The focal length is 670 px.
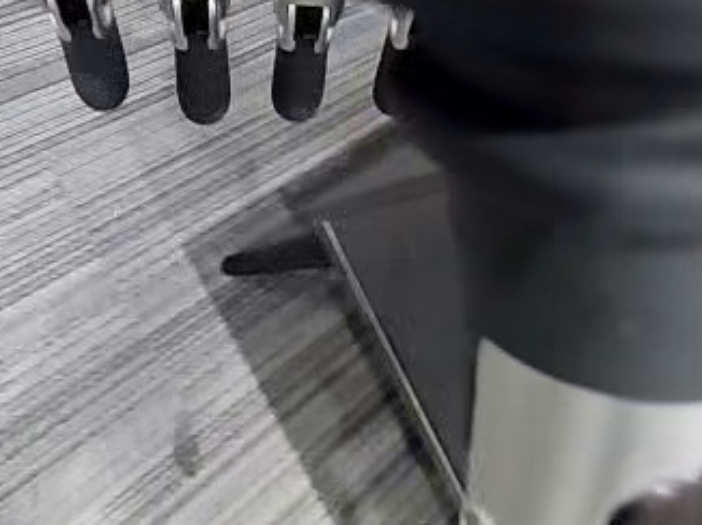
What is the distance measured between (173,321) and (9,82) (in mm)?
285

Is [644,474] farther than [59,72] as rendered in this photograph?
No

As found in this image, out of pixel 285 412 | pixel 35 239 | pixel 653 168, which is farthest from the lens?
pixel 285 412

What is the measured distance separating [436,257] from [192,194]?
1.235 ft

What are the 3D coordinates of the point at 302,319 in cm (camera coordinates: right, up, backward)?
(-5.6, -6.6, -77.1)

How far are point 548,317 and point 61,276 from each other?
2.073 feet

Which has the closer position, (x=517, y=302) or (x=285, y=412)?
(x=517, y=302)

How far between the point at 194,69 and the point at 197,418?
1.839 feet

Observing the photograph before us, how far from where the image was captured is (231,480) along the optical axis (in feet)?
2.270

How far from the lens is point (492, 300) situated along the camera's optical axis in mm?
71

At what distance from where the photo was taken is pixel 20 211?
612 mm

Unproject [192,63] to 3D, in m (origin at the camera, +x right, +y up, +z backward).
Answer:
(-0.041, 0.052, -0.172)

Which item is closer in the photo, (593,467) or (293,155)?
(593,467)

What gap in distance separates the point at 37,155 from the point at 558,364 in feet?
2.159

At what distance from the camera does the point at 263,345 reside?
73.6 centimetres

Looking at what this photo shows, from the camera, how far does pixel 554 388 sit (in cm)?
7.0

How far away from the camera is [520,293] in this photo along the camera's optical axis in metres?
0.068

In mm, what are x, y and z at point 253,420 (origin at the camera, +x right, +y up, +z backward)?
(-106, -171, -716)

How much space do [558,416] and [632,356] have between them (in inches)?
0.45

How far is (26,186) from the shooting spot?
619 mm

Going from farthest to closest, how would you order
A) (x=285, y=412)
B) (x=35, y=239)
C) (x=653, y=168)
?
1. (x=285, y=412)
2. (x=35, y=239)
3. (x=653, y=168)

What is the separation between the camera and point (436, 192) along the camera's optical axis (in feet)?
1.289

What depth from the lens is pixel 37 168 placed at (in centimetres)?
62.7
